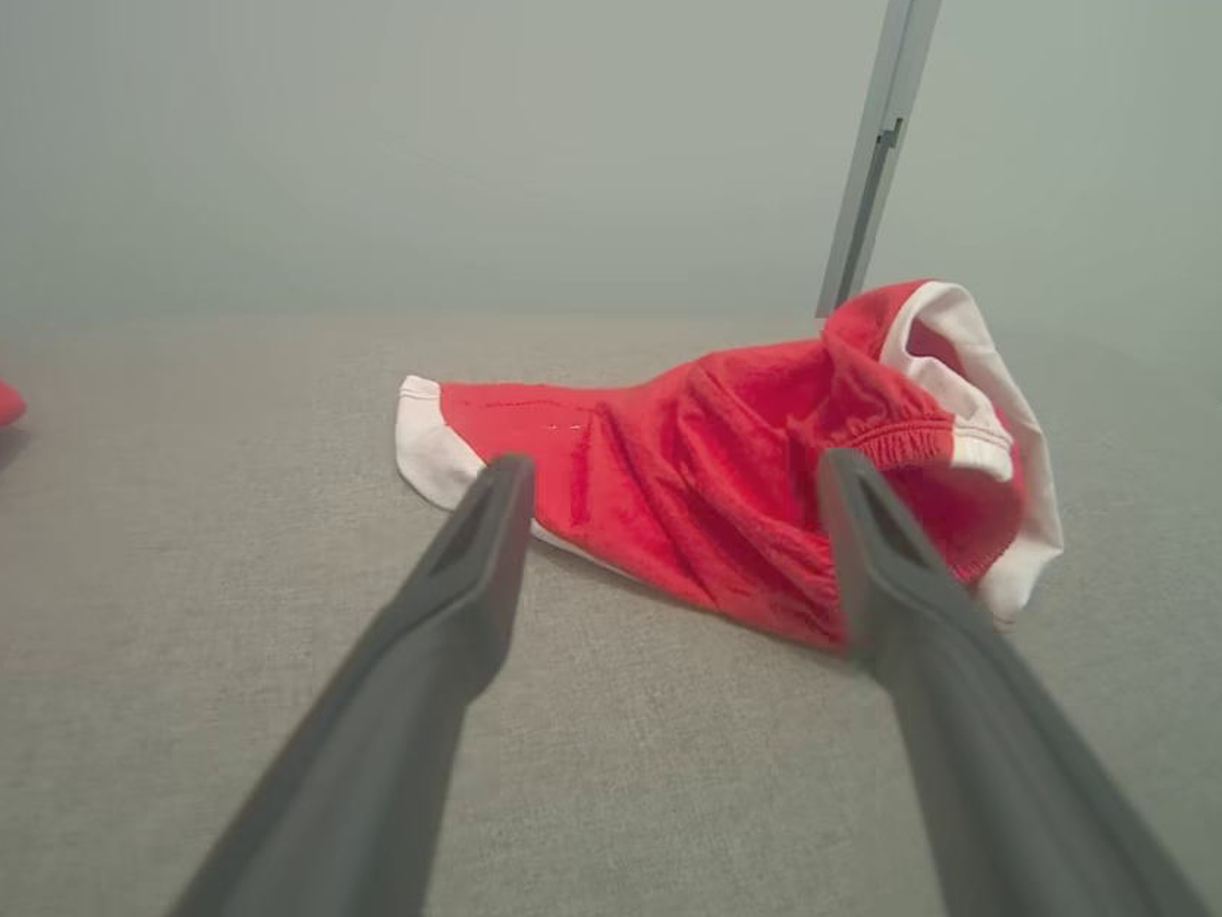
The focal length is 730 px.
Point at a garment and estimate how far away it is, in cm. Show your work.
Position in the image: (718, 476)
Edge pixels: (703, 355), (756, 630)
Span in pixels = √((756 − 703)² + (630 − 355)²) = 280 px
Physical span ≈ 11.8 cm
Depth = focal length × physical span / span in pixels = 730 × 11.8 / 280 = 30.8 cm
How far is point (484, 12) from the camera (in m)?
0.68
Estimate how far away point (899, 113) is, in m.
0.87
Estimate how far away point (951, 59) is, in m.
0.85
